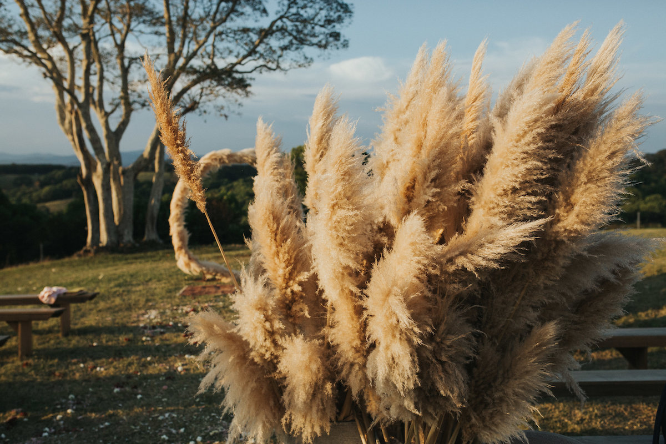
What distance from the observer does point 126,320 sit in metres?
6.16

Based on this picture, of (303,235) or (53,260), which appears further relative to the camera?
(53,260)

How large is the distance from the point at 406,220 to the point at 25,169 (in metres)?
34.6

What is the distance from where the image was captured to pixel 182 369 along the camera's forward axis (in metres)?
4.53

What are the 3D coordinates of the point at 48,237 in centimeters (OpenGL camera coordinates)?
(-995, -53, -1581)

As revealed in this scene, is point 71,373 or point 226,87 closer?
point 71,373

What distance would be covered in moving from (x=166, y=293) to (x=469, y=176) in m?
7.37

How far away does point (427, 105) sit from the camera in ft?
2.42

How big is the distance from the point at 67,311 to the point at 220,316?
19.1 feet

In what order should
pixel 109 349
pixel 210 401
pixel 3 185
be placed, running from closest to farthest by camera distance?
1. pixel 210 401
2. pixel 109 349
3. pixel 3 185

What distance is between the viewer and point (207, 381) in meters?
0.85

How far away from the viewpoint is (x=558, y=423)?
3.42m

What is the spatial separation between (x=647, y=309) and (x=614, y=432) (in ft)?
9.63

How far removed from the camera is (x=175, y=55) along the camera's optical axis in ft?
41.2

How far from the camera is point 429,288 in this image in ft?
2.51

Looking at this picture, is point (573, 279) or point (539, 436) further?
point (539, 436)

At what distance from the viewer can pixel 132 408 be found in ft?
12.1

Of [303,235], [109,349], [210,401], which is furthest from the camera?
[109,349]

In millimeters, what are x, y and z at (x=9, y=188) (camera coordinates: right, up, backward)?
(-19084, 1979, -26641)

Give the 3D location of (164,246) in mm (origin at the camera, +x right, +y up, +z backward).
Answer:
(-4895, -699, -13094)

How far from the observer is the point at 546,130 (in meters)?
0.75

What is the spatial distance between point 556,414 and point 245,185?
1263cm

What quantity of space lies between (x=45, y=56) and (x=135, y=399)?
11.5m
